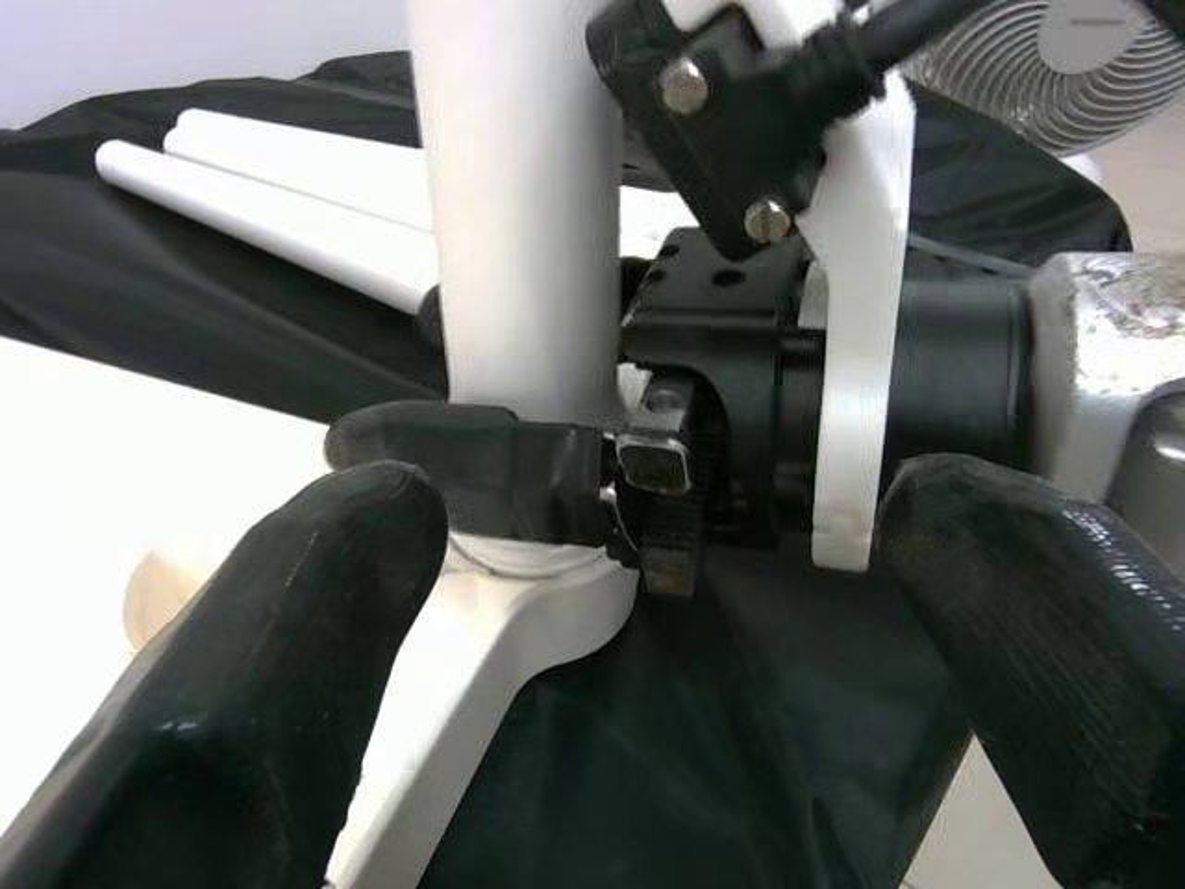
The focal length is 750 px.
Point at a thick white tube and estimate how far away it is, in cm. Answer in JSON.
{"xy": [521, 121], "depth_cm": 12.0}
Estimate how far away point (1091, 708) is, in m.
0.063
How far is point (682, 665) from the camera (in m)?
0.200
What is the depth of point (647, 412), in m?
0.123
